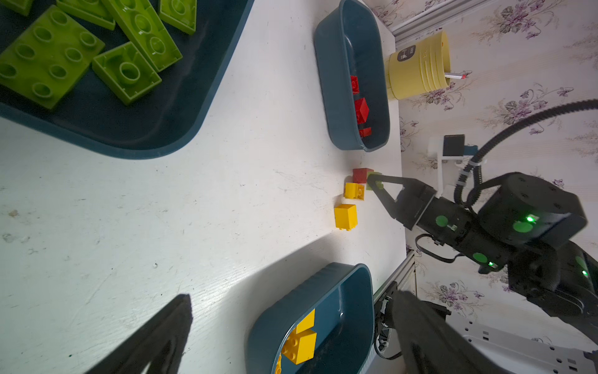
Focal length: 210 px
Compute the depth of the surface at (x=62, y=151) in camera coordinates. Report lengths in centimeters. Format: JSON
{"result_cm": 15.8}

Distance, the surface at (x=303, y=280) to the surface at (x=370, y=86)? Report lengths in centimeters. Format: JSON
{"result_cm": 39.7}

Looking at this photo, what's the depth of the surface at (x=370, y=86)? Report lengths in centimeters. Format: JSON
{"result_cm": 46.1}

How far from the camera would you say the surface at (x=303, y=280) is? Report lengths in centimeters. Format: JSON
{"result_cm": 35.1}

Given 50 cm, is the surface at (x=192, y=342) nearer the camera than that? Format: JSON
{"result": true}

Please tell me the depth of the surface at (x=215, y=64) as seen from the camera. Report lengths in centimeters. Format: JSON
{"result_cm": 18.8}

